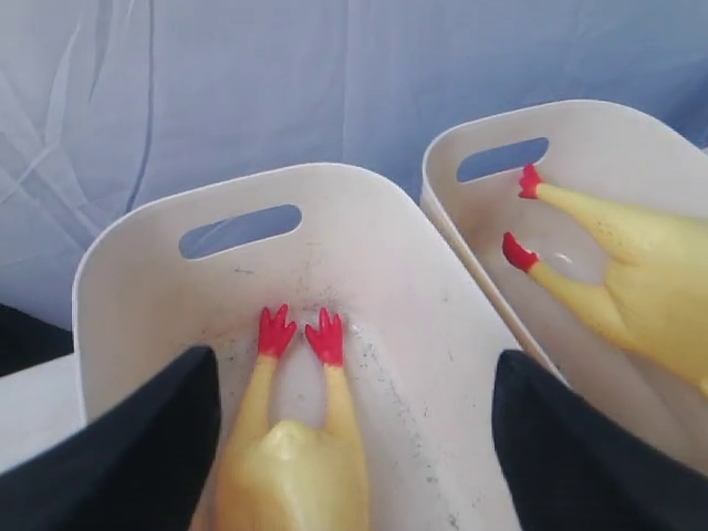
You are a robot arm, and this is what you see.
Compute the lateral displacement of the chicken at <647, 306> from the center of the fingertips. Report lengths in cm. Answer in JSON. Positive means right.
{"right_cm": 16.4}

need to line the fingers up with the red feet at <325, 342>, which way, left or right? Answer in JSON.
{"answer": "left"}

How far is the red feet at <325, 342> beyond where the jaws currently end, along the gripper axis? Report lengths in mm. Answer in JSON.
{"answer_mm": 236}

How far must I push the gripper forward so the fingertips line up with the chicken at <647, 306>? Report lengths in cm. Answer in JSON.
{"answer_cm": 17.5}

